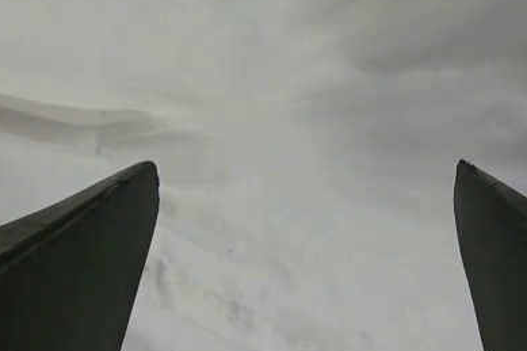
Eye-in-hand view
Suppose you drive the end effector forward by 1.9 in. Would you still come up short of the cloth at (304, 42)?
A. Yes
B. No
A

